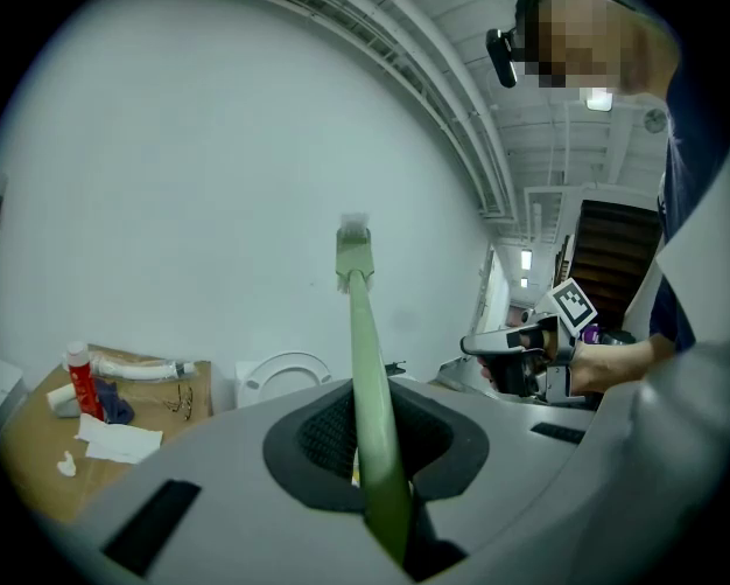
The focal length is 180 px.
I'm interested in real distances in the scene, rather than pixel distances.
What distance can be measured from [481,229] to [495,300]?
185.5 centimetres

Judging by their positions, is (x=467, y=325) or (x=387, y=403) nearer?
(x=387, y=403)

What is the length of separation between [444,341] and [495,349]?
6.356ft

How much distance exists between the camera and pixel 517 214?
5.594ft

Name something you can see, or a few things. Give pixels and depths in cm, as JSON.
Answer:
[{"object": "handle", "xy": [367, 381], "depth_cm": 8.5}]

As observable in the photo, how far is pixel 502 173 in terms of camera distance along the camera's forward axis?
1.231 meters

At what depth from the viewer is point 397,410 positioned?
0.262 ft

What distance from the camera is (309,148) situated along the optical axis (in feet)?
2.041

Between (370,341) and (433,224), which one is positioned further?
(433,224)

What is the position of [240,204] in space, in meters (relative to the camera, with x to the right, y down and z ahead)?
(-0.447, -0.316, 0.521)

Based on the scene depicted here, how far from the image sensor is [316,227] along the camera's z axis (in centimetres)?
73.1

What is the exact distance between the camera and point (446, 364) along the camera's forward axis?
212.0cm

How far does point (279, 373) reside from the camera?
51.7cm

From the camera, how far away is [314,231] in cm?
72.9

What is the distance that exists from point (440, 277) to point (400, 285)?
1.876ft

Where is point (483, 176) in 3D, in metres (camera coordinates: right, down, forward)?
(1.255, -1.231, 1.466)

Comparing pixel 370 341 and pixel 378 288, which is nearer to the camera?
pixel 370 341

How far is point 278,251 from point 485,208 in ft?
7.873
